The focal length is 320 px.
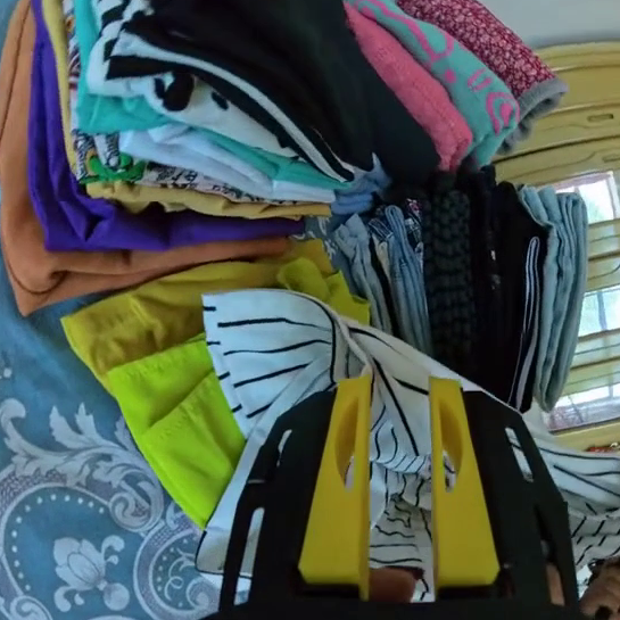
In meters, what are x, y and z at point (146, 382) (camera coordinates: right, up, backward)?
(-0.107, -0.040, -0.194)

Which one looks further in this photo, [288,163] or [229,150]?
[288,163]

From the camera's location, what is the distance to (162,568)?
0.580 feet

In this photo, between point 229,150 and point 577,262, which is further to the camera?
point 577,262

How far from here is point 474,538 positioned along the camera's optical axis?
0.05 meters

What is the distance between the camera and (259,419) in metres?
0.23

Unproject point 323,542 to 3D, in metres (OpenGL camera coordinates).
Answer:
(0.000, -0.051, -0.059)

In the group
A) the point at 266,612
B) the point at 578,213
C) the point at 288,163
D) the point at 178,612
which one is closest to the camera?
the point at 266,612

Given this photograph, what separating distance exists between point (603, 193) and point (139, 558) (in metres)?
1.28

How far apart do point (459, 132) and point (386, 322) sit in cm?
35.0

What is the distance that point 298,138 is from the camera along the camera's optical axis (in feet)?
0.70

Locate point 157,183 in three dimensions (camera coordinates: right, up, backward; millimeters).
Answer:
(-88, 73, -173)

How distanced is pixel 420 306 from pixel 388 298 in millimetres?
62

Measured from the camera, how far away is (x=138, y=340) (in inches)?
8.89

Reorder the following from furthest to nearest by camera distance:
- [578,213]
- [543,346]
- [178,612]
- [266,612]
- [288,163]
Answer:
[543,346], [578,213], [288,163], [178,612], [266,612]

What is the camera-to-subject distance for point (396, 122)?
0.45 m

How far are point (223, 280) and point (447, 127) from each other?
1.334 feet

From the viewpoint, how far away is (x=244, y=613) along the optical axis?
1.66 inches

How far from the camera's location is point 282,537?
0.203 ft

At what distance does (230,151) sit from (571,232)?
0.49 m

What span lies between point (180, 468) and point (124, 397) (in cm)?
5.6

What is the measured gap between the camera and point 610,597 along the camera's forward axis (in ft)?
0.59

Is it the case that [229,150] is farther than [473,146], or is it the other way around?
[473,146]
